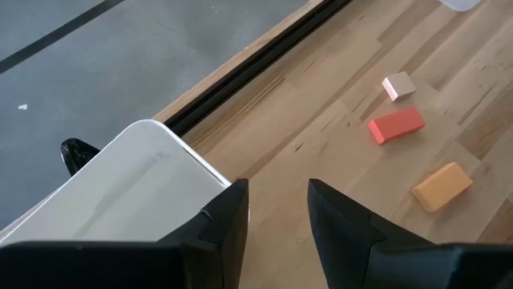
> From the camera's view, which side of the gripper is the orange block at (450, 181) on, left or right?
Right
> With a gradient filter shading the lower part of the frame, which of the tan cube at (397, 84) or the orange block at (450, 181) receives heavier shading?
The orange block
